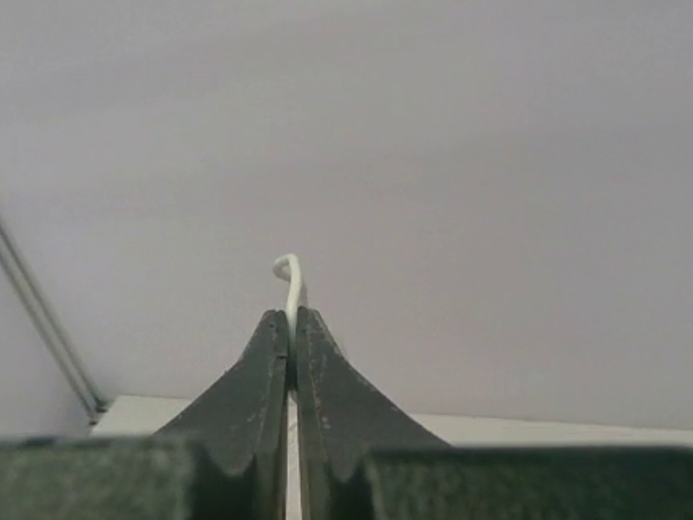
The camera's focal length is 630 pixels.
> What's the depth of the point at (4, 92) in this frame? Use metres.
It's roughly 0.812 m from the lens.
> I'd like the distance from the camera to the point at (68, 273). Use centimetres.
Looks like 97.6 cm.
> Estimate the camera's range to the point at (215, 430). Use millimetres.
I'd say 80 mm.
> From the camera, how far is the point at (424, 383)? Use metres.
I'd estimate 0.887 m.
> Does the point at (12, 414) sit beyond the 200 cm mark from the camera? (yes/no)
No
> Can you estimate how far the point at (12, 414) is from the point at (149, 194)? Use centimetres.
Close to 46.3 cm.
